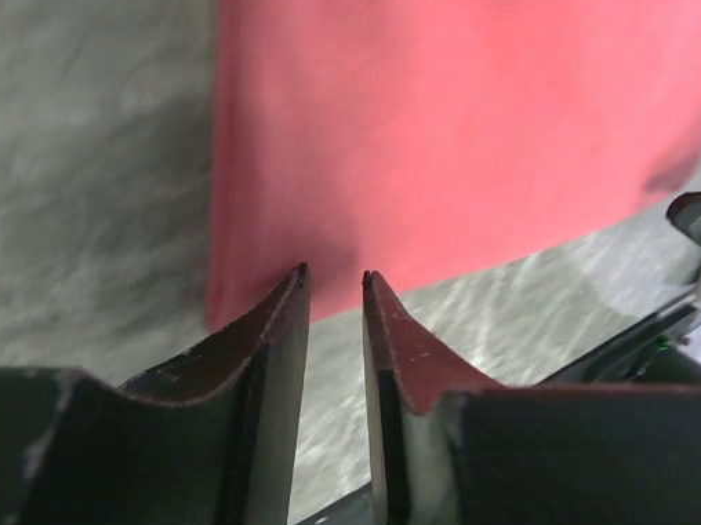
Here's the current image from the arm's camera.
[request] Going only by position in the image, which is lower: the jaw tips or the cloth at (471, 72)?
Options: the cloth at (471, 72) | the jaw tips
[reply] the jaw tips
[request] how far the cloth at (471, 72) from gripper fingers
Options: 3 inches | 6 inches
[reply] 3 inches
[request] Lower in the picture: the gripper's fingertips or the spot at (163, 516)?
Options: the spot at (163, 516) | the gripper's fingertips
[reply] the spot at (163, 516)
